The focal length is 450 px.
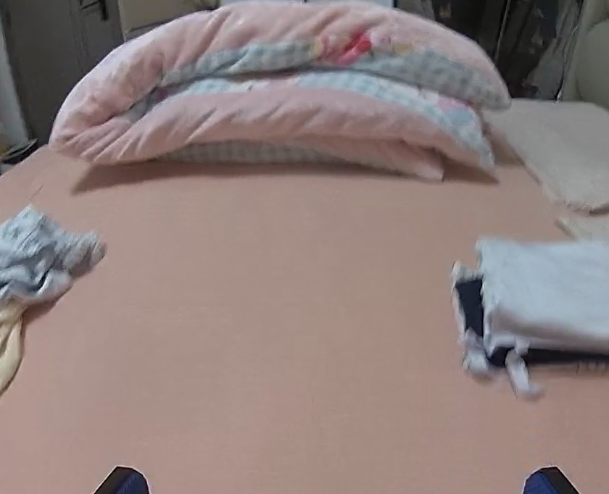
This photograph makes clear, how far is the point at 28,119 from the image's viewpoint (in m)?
2.51

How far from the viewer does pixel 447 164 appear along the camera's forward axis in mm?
888

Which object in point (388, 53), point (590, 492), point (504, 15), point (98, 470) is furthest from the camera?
point (504, 15)

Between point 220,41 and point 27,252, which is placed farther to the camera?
point 220,41

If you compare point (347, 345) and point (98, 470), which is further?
point (347, 345)

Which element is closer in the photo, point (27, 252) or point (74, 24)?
point (27, 252)

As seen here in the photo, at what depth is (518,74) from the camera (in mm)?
1928

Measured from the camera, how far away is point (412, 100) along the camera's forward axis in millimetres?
778

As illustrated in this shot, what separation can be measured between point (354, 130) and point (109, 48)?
7.203 feet

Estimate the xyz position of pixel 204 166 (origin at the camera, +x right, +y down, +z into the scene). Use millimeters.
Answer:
(-218, -179, 954)

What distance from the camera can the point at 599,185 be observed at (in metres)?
0.72

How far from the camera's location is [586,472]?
308mm

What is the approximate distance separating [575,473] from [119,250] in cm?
69.8

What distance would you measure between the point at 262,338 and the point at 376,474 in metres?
0.21

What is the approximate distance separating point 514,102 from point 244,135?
81.0 centimetres

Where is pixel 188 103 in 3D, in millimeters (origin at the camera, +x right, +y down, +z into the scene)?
(-227, -288, 835)

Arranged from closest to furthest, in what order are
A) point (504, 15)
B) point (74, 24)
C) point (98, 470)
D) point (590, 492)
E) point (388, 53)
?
point (590, 492)
point (98, 470)
point (388, 53)
point (504, 15)
point (74, 24)

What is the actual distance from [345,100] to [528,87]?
1657mm

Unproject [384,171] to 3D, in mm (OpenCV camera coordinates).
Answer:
(154, -152, 866)

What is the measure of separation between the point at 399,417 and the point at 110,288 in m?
0.44

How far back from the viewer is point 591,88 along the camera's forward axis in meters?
1.15

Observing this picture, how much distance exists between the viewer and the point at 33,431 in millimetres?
397

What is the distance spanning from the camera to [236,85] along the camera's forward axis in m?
0.84
